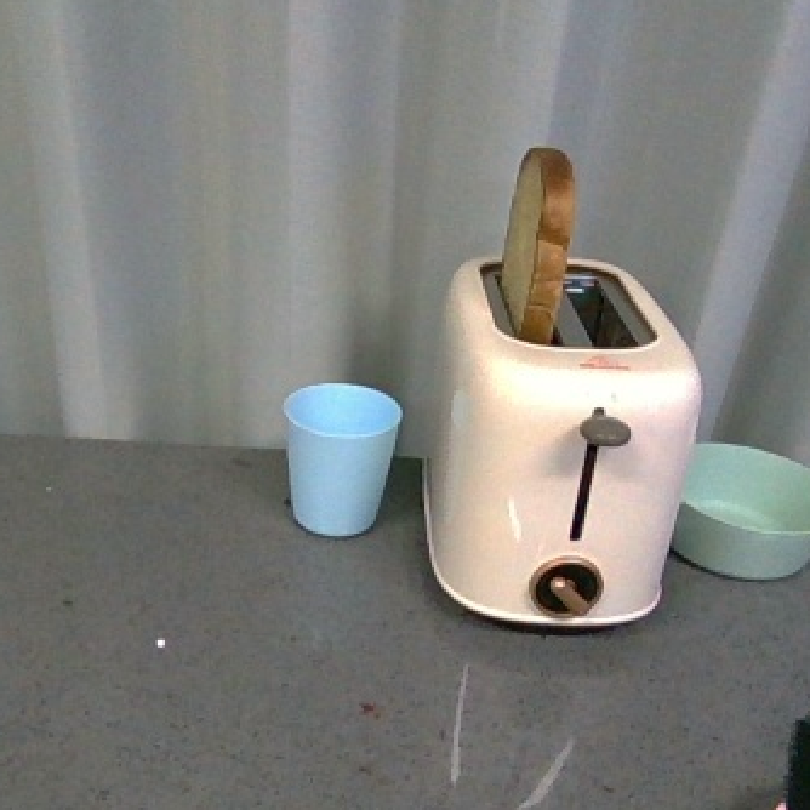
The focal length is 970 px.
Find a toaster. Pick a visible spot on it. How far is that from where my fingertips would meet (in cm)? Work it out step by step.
Where the fingertips would meet: pixel (382, 732), depth ≈ 10.2 cm
Toaster: pixel (558, 454), depth ≈ 50.8 cm
Ahead = object depth - fingertip depth = 50.8 - 10.2 = 40.6 cm
Right of the fingertips ≈ 12.8 cm
Down from the fingertips ≈ -6.0 cm
Total distance = sqrt(ahead^2 + right^2 + down^2) = sqrt(40.6^2 + 12.8^2 + (-6.0)^2) = 43.0 cm
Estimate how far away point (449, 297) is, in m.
0.632
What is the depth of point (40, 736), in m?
0.493
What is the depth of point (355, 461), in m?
0.630
